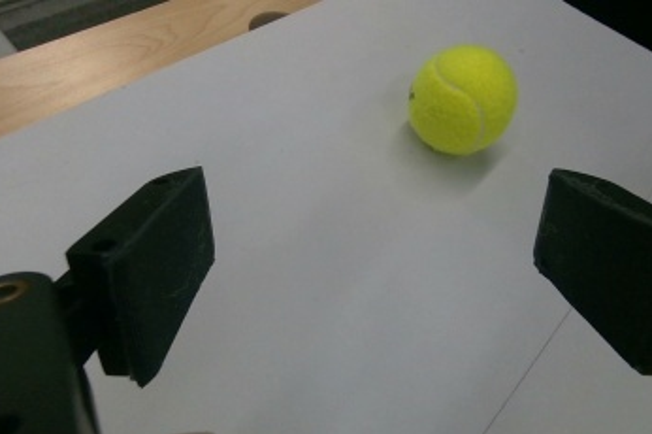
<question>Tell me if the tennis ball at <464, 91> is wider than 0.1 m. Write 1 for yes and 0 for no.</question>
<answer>0</answer>
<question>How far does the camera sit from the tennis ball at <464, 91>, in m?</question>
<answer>The depth is 0.232 m.</answer>
